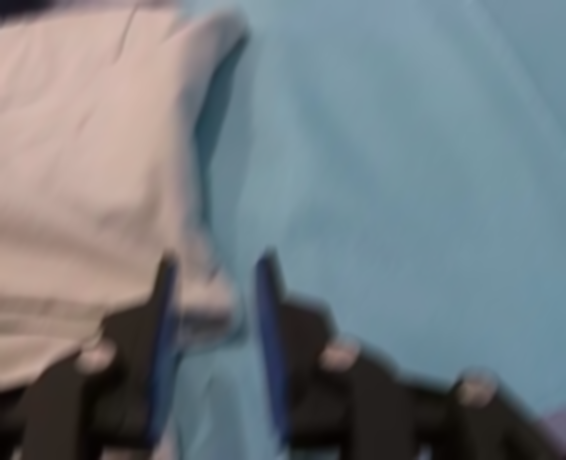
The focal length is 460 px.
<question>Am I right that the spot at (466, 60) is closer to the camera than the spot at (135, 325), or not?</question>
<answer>No</answer>
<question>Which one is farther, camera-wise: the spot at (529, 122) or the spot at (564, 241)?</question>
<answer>spot at (529, 122)</answer>
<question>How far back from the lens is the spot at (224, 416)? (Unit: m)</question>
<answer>0.136</answer>
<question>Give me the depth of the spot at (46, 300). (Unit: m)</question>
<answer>0.150</answer>
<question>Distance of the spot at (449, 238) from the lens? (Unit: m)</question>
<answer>0.160</answer>
